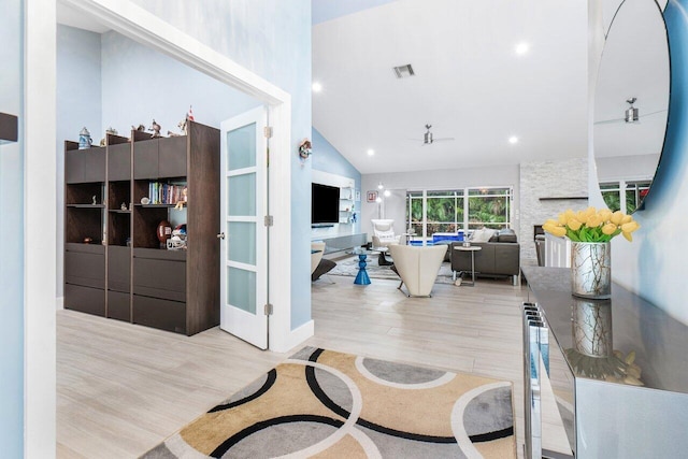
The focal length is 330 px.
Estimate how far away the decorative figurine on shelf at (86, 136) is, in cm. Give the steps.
Edge pixels: (84, 126), (84, 149)
Real size ≈ 26.9 cm
Apparent size = 149 - 126 = 23 px
Depth = focal length * real size / apparent size = 330 * 26.9 / 23 = 386.0 cm
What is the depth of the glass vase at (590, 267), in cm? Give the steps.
Edge pixels: (590, 242), (590, 299)
Real size ≈ 18.8 cm
Apparent size = 299 - 242 = 57 px
Depth = focal length * real size / apparent size = 330 * 18.8 / 57 = 108.8 cm
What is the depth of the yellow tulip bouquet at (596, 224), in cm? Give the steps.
Edge pixels: (542, 224), (639, 224)
Real size ≈ 32.7 cm
Apparent size = 639 - 542 = 97 px
Depth = focal length * real size / apparent size = 330 * 32.7 / 97 = 111.2 cm
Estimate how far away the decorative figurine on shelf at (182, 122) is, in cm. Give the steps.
Edge pixels: (192, 106), (167, 135)
Real size ≈ 39.0 cm
Apparent size = sqrt((192 - 167)^2 + (135 - 106)^2) = 38 px
Depth = focal length * real size / apparent size = 330 * 39.0 / 38 = 338.7 cm
